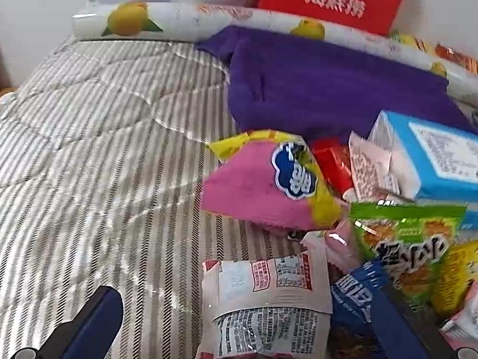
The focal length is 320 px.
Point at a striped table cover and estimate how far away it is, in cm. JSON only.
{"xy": [73, 204], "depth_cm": 20.2}
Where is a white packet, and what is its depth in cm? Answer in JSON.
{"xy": [269, 312], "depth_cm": 15.2}
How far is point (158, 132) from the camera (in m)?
0.27
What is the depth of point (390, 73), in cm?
42.4
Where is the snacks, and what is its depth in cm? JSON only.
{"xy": [336, 235], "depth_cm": 18.9}
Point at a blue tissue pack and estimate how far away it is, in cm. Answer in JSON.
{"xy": [454, 163], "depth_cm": 22.4}
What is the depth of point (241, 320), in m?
0.15
